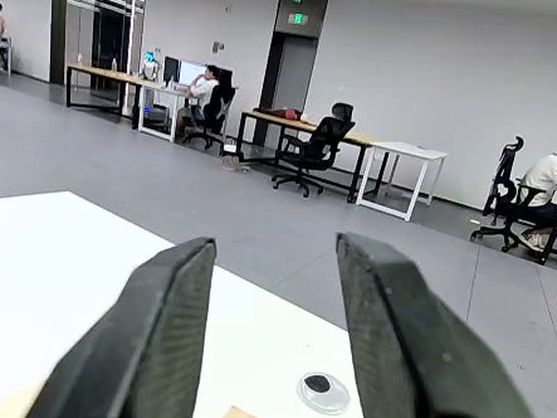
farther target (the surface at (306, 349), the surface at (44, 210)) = the surface at (44, 210)
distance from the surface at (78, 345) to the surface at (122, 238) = 0.590 m
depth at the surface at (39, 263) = 0.509 m
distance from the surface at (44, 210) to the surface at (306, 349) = 0.499 m
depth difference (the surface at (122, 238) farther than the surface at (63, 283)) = 0.133 m
